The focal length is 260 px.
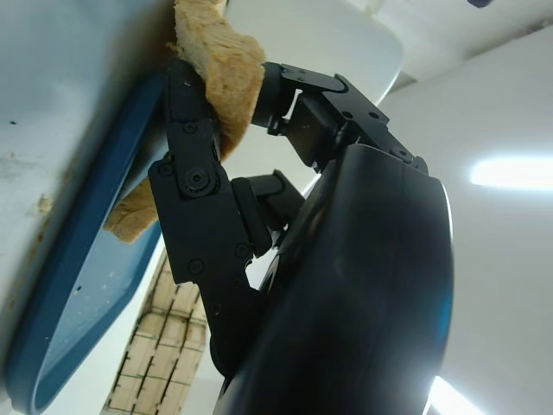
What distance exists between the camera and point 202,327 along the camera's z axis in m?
3.343

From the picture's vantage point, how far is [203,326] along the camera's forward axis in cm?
336.3

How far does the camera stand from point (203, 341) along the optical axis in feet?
10.332
